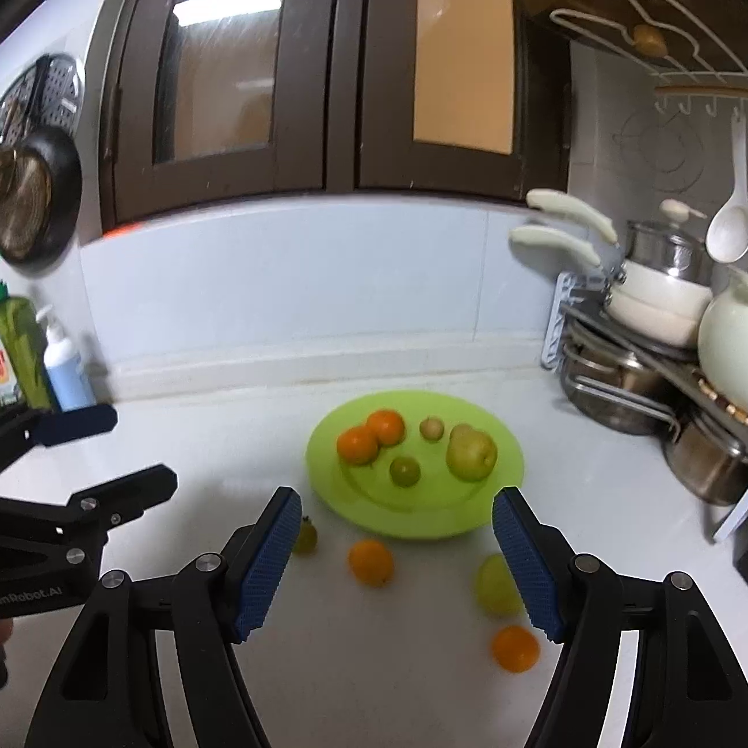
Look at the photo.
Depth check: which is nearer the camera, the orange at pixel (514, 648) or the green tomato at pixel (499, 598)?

The orange.

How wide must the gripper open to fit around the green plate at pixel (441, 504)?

0.213 metres.

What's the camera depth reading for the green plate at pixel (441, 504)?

0.307 metres.

